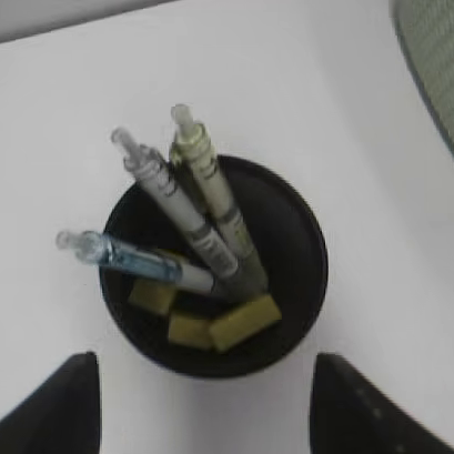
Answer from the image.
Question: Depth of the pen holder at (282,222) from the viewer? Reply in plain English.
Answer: The pen holder at (282,222) sits about 21.7 centimeters away.

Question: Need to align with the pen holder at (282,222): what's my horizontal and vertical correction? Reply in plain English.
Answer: The offset is 3.2 centimeters right and 0.7 centimeters up.

